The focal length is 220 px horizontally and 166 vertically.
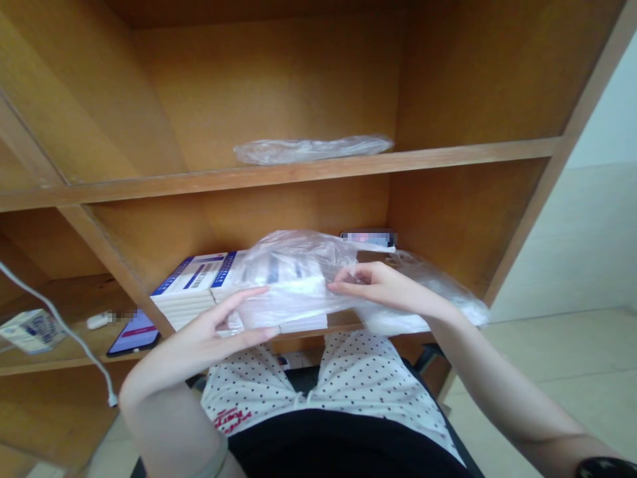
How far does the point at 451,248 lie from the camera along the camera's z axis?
45.7 cm

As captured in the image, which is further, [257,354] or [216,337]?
[257,354]

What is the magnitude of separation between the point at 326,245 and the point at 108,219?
0.271m

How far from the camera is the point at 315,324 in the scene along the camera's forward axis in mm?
355

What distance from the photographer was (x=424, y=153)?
24.5 centimetres

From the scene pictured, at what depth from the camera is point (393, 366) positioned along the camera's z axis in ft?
1.457

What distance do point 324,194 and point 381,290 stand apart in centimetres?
42.9

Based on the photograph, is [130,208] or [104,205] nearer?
[104,205]

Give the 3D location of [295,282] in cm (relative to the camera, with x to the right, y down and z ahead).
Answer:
(-3.1, 7.7, 28.4)

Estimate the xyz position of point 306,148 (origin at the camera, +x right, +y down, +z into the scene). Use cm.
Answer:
(-1.7, -16.5, 30.3)

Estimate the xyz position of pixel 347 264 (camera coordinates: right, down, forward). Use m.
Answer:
(0.036, 0.043, 0.278)

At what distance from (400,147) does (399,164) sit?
397mm

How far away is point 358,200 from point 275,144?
37.1 centimetres

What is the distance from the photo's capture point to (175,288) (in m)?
0.283

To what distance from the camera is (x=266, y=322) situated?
0.221 metres

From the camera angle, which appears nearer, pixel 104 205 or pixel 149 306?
pixel 104 205

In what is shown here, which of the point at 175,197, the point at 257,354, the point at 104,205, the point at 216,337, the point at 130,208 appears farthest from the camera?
the point at 257,354

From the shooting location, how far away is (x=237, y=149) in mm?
310

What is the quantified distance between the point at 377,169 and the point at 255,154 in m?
0.179

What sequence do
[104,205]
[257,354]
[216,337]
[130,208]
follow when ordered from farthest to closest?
1. [257,354]
2. [130,208]
3. [104,205]
4. [216,337]

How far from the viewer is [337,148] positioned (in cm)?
31.2

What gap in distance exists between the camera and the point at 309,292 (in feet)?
0.894

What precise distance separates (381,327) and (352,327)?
0.161 ft
